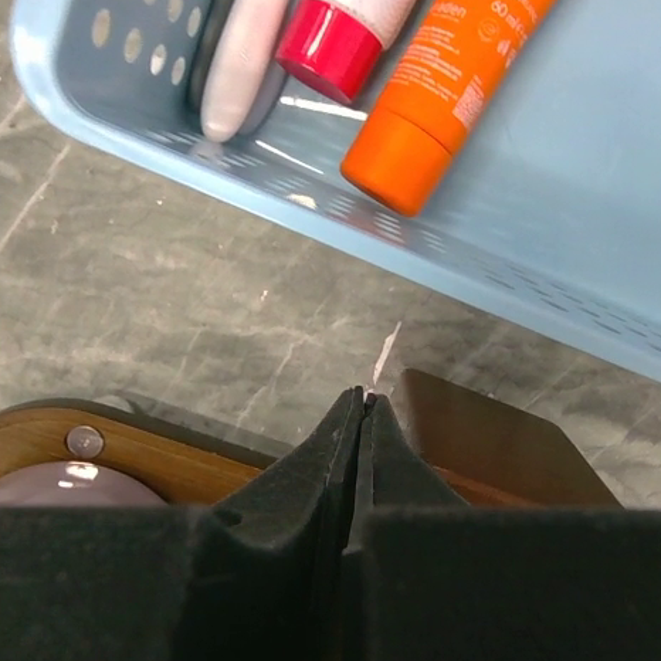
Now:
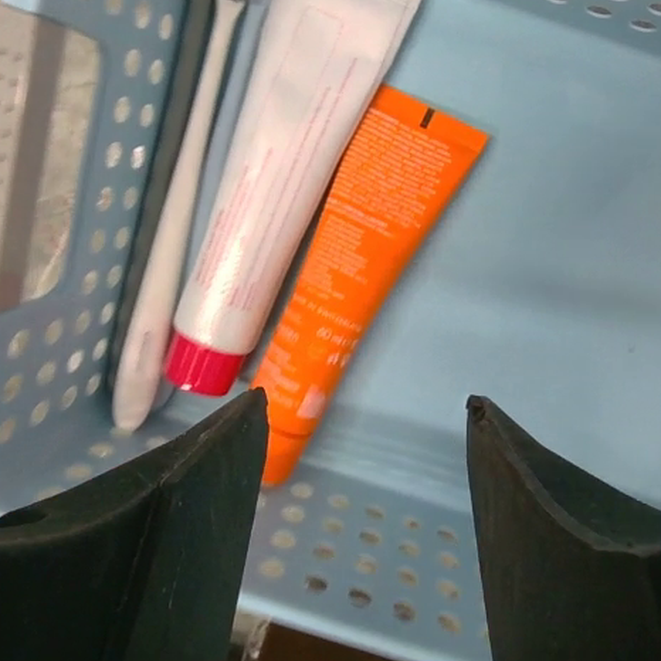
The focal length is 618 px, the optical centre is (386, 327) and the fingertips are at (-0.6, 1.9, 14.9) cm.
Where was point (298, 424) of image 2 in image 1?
[450, 129]
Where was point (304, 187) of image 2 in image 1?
out of view
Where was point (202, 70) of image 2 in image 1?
out of view
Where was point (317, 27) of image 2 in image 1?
out of view
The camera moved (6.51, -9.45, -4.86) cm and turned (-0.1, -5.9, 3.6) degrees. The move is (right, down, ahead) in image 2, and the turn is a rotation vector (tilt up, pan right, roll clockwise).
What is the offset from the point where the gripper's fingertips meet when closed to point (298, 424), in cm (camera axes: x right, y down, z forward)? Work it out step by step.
In image 1: (450, 129)
Lens distortion: small
Without the rotation = (450, 129) rotated by (0.1, 5.9, -3.6) degrees = (502, 119)
Shift in y = 119 − 424 = -305 px
Pixels from centre = 119 − 327 = -208 px
Depth = (focal length × move down − pixels from centre × move ahead) / shift = (618 × (-9.45) − (-208) × (-4.86)) / (-305) = (-5840.1 − 1010.88) / (-305) = -6850.98 / (-305) = 22.5 cm
Right of the camera = (x − centre x) × depth / focal length = (298 − 386) × 22.5 / 618 = -3.2 cm
Down from the camera = (y − centre y) × depth / focal length = (424 − 327) × 22.5 / 618 = 3.5 cm
Offset = (right, down, depth) − fingertips = (-3.2, 3.5, 22.5) − (-0.6, 1.9, 14.9) = (-2.6, 1.6, 7.6) cm
Between the fingers? no
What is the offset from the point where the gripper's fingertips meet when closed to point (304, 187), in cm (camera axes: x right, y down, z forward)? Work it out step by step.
In image 1: out of view, so can't triangulate
Depth by eye ≈ 21.5 cm
Right of the camera = (x − centre x) × depth / focal length = (304 − 386) × 21.5 / 618 = -2.9 cm
Down from the camera = (y − centre y) × depth / focal length = (187 − 327) × 21.5 / 618 = -4.9 cm
Offset = (right, down, depth) − fingertips = (-2.9, -4.9, 21.5) − (-0.6, 1.9, 14.9) = (-2.3, -6.8, 6.6) cm
Between the fingers? no
